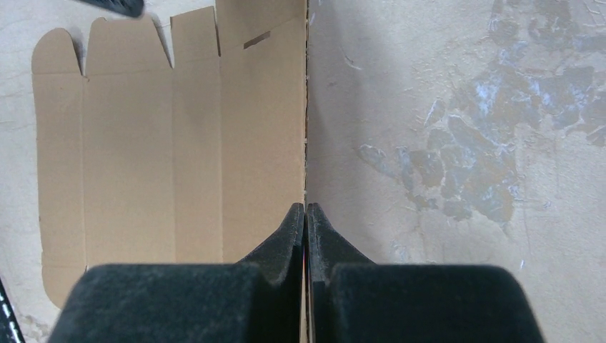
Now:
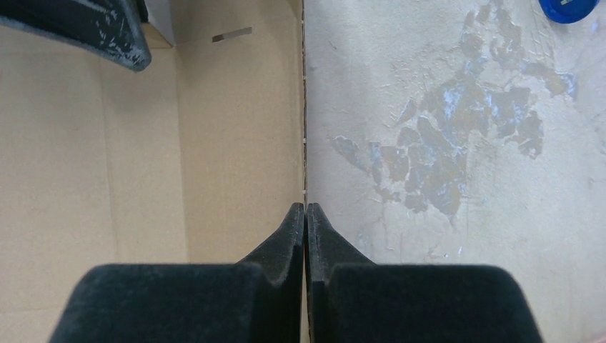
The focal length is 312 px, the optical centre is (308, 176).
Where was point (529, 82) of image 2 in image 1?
[591, 59]
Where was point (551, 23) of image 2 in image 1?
out of view
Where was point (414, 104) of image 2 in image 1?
[442, 104]
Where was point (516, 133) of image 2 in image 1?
[581, 121]
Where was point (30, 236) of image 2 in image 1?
[117, 247]
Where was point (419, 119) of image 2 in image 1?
[450, 119]
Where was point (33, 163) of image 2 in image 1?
[119, 189]
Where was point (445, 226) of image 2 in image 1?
[497, 235]
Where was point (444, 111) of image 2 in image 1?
[480, 107]
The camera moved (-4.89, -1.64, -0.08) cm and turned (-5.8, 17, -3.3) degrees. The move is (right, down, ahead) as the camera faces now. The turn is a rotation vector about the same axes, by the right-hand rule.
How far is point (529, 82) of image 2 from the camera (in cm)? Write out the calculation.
Match in image 1: (591, 59)
Lens distortion: small
Corrected for the turn = (591, 59) rotated by (5.8, -17, 3.3) degrees = (467, 59)
Shift in x = 467 - 529 = -62 px
Pixels from centre = 467 - 308 = 159 px
Depth = (focal length * move right - pixels from centre * move ahead) / shift = (312 * (-4.89) - 159 * (-0.08)) / (-62) = (-1525.68 - (-12.72)) / (-62) = -1512.96 / (-62) = 24.4 cm
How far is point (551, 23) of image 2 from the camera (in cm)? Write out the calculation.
Match in image 1: out of view, so can't triangulate
Depth by eye ~ 23.8 cm
